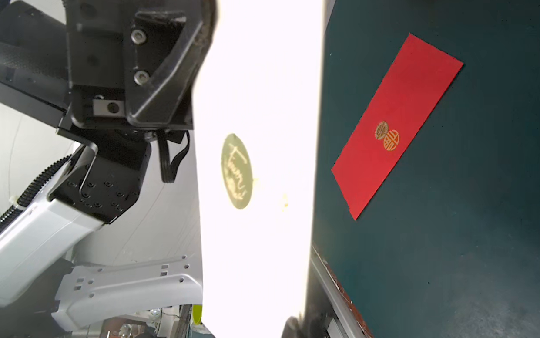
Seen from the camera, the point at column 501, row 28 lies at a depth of 25.6 cm.
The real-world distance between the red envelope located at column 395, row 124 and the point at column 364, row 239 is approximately 14.0 cm.
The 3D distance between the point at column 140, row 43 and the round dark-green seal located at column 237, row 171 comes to 7.7 cm.
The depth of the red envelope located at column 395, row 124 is 35.7 cm.
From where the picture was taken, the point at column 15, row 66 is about 21.5 cm away.
